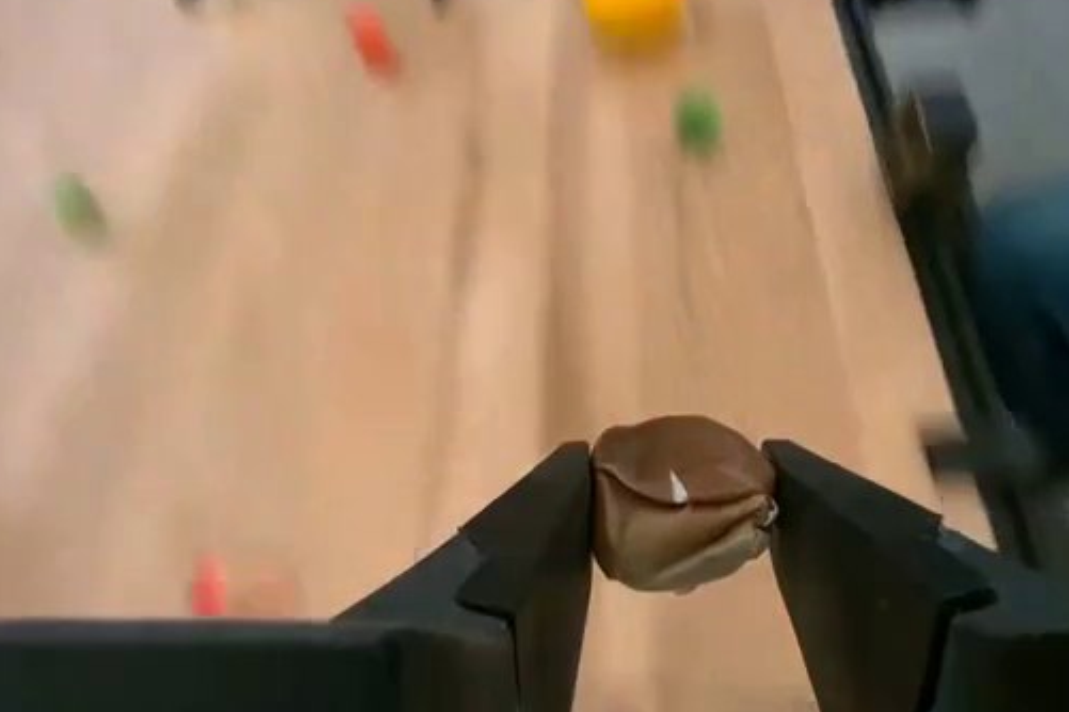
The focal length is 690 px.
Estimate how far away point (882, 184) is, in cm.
37.6
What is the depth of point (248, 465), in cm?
31.1
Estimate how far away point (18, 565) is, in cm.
29.3
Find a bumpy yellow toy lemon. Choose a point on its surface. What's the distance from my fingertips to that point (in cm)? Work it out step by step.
Where the fingertips would meet: pixel (671, 479), depth ≈ 11.0 cm
Bumpy yellow toy lemon: pixel (632, 33), depth ≈ 44.3 cm
Ahead = object depth − fingertip depth = 44.3 − 11.0 = 33.3 cm
Right of the fingertips ≈ 0.6 cm
Down from the fingertips ≈ -22.8 cm
Distance = √(ahead² + right² + down²) = √(33.3² + 0.6² + (-22.8)²) = 40.4 cm
